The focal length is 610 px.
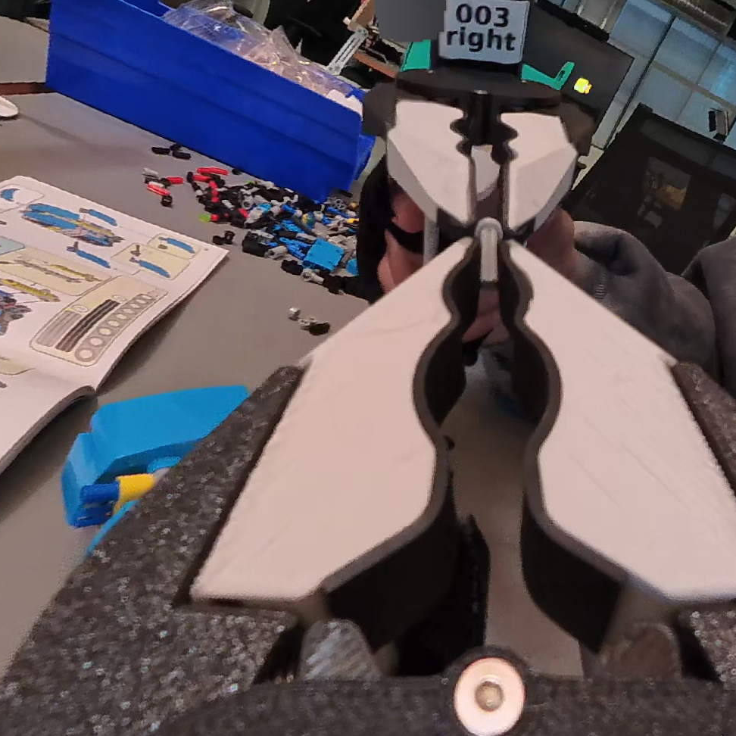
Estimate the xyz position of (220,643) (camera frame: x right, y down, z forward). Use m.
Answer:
(-0.013, 0.026, 0.067)

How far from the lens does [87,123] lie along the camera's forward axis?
568 mm

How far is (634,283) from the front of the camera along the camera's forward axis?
35.4cm

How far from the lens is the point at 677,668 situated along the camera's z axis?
56 millimetres

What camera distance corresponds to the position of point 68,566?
0.218 meters

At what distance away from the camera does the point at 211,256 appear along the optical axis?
42.7 cm

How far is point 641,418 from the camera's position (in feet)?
0.262

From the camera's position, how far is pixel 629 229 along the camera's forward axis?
58.11 inches

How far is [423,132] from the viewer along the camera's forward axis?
0.195m

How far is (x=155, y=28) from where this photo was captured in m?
0.560
